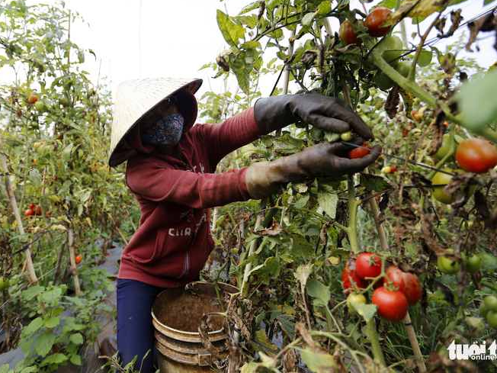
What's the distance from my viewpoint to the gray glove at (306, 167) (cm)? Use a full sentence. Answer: The camera's distance to the gray glove at (306, 167) comes out to 85.5 cm.
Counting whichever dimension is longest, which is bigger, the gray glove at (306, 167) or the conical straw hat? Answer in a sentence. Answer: Out of the gray glove at (306, 167) and the conical straw hat, the one that is bigger in person is the conical straw hat.
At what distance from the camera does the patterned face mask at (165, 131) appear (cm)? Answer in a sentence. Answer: Looking through the camera, the patterned face mask at (165, 131) is about 126.0 cm away.
